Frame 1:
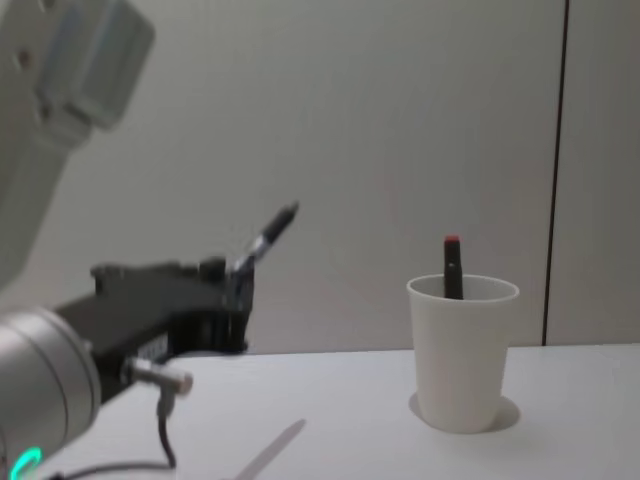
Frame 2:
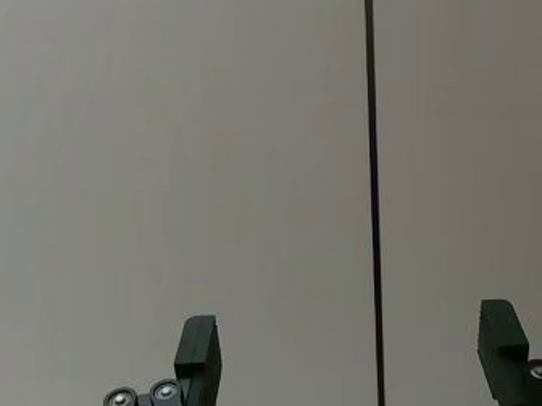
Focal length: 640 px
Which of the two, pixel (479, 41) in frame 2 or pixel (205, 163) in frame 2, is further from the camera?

pixel (205, 163) in frame 2

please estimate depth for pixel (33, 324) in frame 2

443 mm

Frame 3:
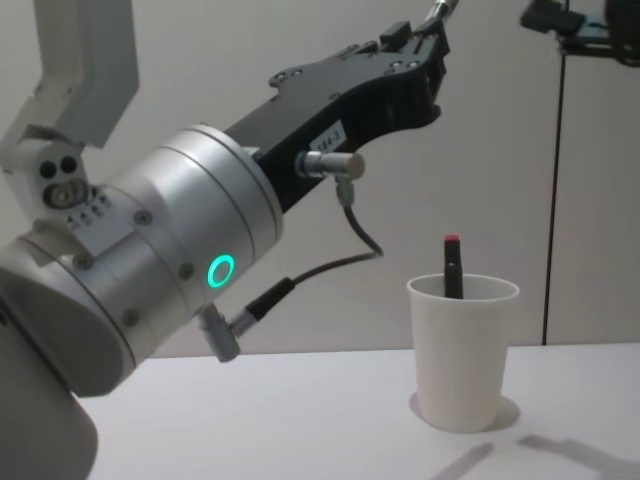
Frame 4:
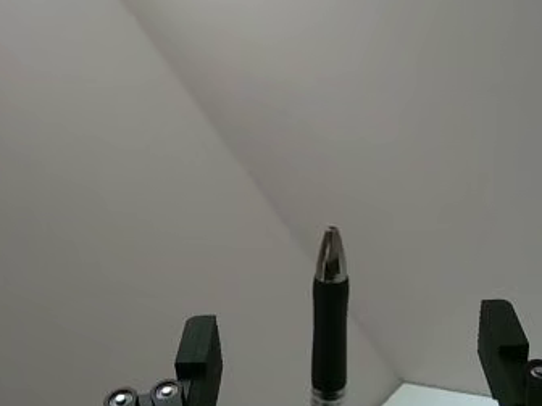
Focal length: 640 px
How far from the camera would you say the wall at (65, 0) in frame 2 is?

363 mm

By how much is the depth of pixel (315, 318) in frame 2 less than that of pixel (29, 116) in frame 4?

403 mm

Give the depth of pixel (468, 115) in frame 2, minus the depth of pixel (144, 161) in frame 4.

-524 mm

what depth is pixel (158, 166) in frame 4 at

846 mm

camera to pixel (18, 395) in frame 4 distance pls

752 mm

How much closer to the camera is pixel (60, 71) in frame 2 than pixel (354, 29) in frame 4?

159 mm

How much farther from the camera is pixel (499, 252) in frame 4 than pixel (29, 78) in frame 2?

199 mm

